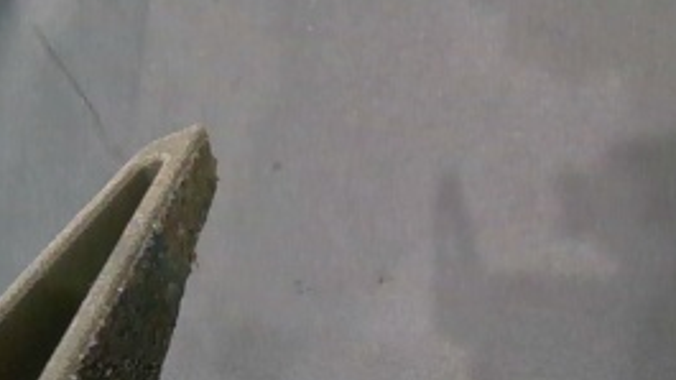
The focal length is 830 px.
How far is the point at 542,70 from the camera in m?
0.277

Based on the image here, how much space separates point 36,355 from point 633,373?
8.97 inches

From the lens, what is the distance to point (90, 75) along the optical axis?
0.336m

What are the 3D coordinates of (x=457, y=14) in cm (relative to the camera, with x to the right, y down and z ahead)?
(4.2, -6.1, 28.6)

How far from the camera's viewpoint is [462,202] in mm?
289

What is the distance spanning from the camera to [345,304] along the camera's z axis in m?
0.306

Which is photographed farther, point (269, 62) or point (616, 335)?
point (269, 62)

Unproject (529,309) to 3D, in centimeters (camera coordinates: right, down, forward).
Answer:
(6.7, 4.2, 28.4)

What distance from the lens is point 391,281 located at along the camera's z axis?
300 mm

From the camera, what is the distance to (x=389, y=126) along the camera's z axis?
29.7 centimetres

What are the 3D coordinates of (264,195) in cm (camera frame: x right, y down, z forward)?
(-2.6, 0.2, 31.4)

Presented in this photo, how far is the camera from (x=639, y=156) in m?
0.268

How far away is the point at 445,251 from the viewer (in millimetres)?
292

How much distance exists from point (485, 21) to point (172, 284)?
19.7 centimetres

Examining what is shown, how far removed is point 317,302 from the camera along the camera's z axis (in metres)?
0.310

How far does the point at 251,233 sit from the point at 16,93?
11.3cm

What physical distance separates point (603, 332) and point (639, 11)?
110 millimetres

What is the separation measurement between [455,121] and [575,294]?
0.240 feet

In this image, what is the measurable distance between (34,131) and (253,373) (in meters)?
0.130
